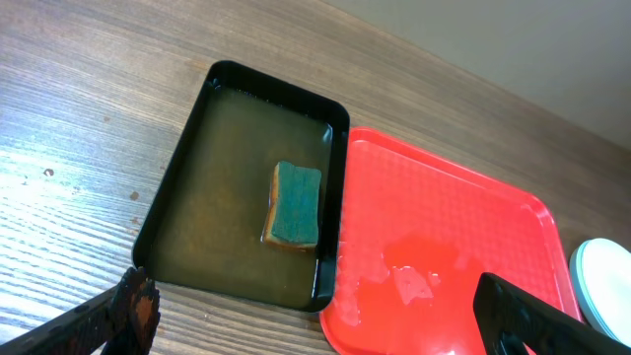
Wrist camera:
Question: Determine the left-right offset of the black tray at pixel (195,247) from the fingertips. [inches]
Answer: 4.7 inches to the left

Question: my fingertips and the red tray at pixel (441,225): how far apart? [inches]
Answer: 15.9 inches

Question: How far does the hand need to go straight ahead to be even with the black tray at pixel (195,247)? [inches]
Answer: 7.2 inches

